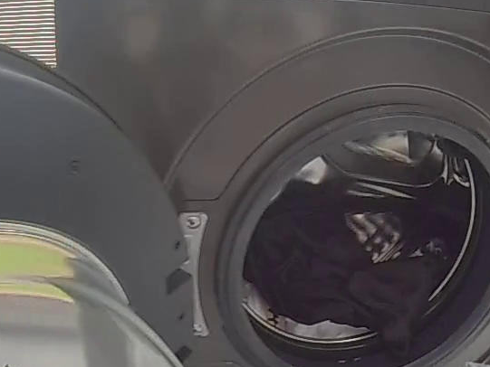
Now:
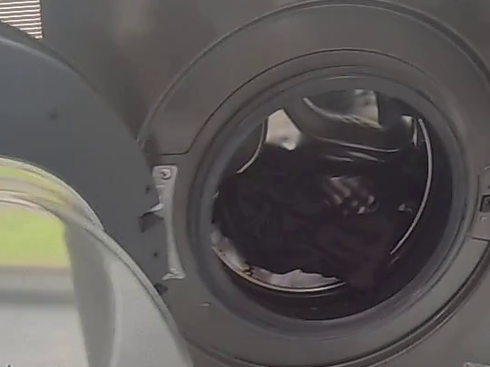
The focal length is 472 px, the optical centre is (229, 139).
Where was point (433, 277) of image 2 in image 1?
[475, 330]
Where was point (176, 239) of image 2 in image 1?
[201, 295]
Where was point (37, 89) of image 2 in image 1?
[54, 136]
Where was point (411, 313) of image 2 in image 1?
out of view
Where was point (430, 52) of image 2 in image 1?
[489, 90]
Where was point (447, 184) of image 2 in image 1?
out of view
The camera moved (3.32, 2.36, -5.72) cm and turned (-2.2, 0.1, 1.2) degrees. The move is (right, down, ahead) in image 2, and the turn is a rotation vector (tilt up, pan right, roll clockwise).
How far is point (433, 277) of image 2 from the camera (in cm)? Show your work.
Same point in image 1: (475, 330)
Lens distortion: too large to triangulate
Estimated depth ~ 55.3 cm
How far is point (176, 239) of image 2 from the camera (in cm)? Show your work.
Same point in image 1: (201, 295)
Lens distortion: too large to triangulate
Estimated depth ~ 49.6 cm
